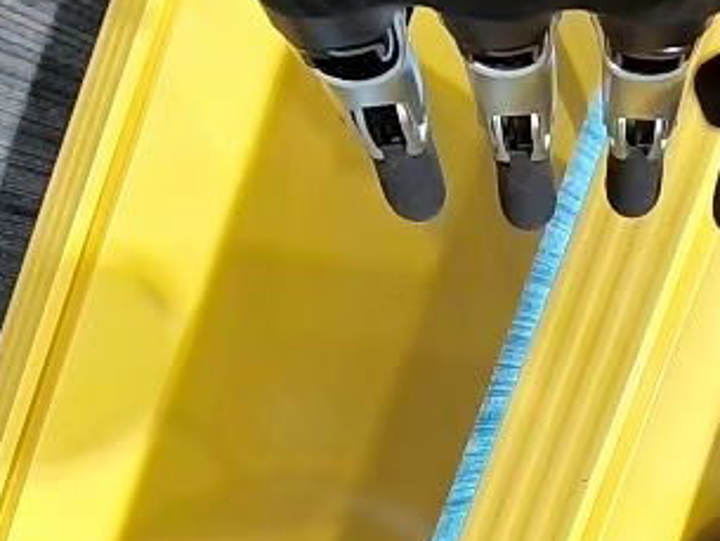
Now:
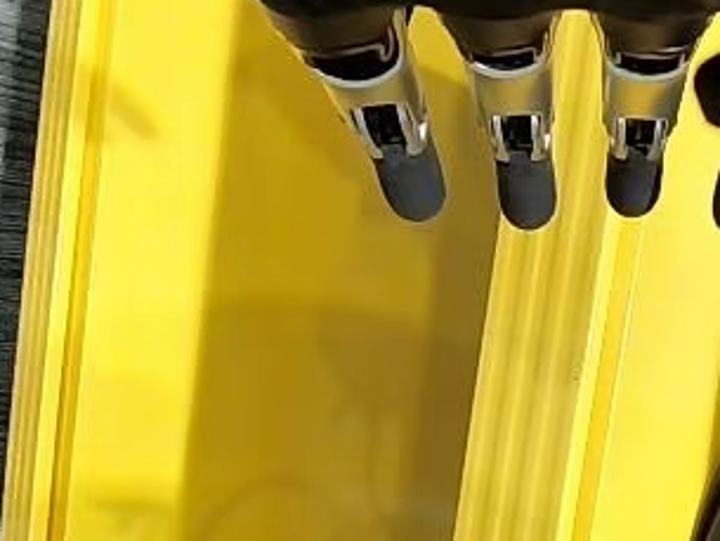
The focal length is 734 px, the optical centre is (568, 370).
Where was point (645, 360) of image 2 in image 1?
[644, 465]
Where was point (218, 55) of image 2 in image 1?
[272, 51]
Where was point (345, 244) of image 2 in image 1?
[354, 247]
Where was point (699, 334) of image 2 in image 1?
[692, 440]
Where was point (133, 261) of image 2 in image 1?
[150, 234]
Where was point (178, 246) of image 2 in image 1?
[195, 227]
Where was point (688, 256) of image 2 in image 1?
[698, 374]
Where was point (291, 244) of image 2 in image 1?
[303, 240]
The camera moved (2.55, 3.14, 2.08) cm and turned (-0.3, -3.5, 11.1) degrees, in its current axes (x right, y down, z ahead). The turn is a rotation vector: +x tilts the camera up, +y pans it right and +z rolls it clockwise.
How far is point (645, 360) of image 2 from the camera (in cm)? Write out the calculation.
Match in image 1: (644, 465)
Lens distortion: small
Corrected for the turn = (644, 465) rotated by (0.3, 3.5, -11.1) degrees = (706, 441)
Shift in y = 441 - 360 = 81 px
Pixels from centre = 441 - 370 = 71 px
Depth = (focal length * move down - pixels from centre * move ahead) / shift = (734 * 3.14 - 71 * 2.08) / 81 = (2304.76 - 147.68) / 81 = 2157.08 / 81 = 26.6 cm
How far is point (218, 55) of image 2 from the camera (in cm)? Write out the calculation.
Match in image 1: (272, 51)
Lens distortion: small
Corrected for the turn = (272, 51) rotated by (0.3, 3.5, -11.1) degrees = (268, 112)
Shift in y = 112 - 55 = 57 px
Pixels from centre = 112 - 370 = -258 px
Depth = (focal length * move down - pixels from centre * move ahead) / shift = (734 * 3.14 - (-258) * 2.08) / 57 = (2304.76 - (-536.64)) / 57 = 2841.4 / 57 = 49.8 cm
